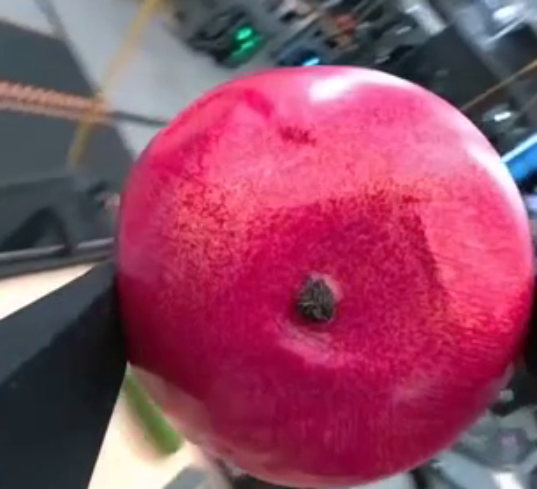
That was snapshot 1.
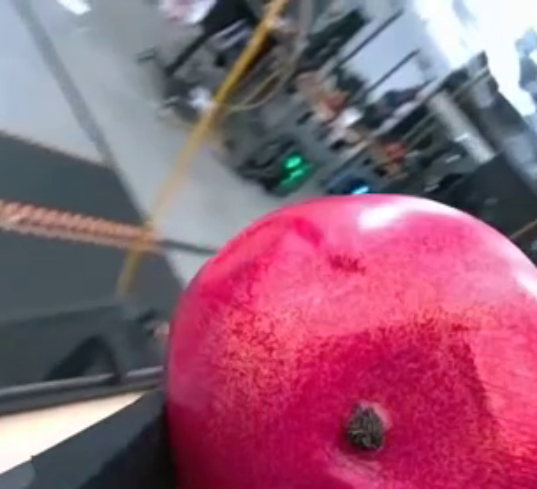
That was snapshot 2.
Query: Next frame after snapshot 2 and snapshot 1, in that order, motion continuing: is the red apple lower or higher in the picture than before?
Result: higher
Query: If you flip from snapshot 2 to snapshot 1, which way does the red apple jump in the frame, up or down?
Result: up
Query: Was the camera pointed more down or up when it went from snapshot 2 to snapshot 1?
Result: down
